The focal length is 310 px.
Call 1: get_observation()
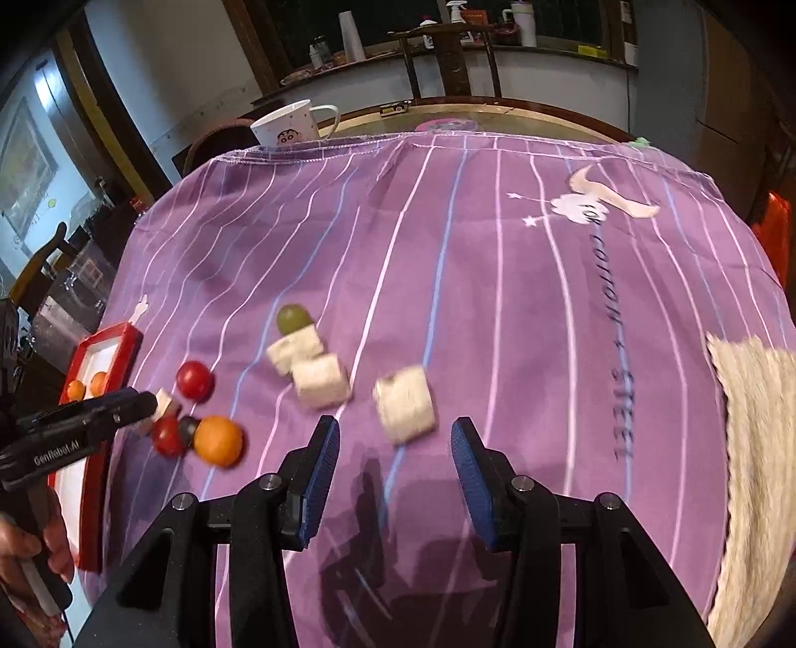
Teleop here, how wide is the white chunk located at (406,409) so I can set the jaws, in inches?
About 1.1 inches.
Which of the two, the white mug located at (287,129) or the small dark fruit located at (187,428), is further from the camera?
The white mug is the more distant one.
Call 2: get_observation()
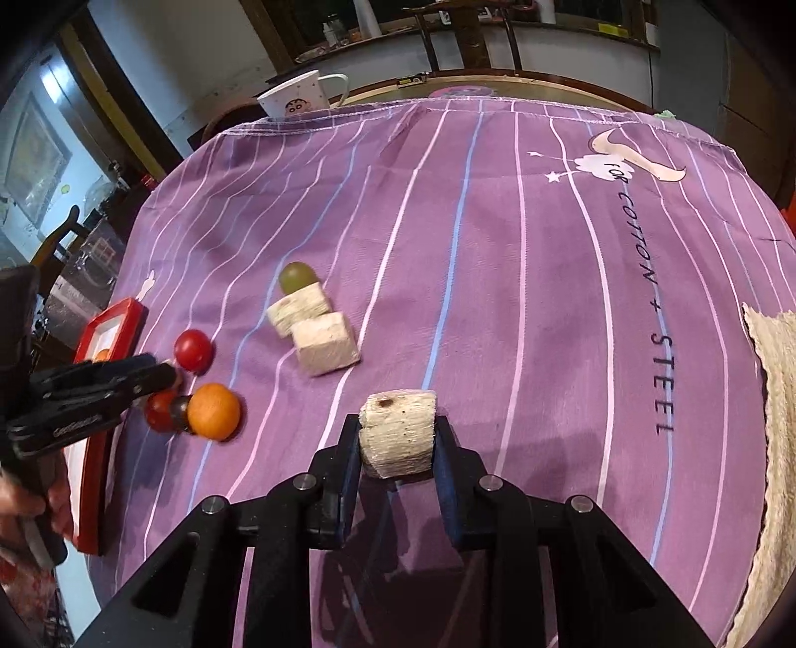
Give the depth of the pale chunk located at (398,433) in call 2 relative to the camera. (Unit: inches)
4.1 inches from the camera.
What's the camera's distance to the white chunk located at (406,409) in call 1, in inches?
The depth is 5.7 inches.
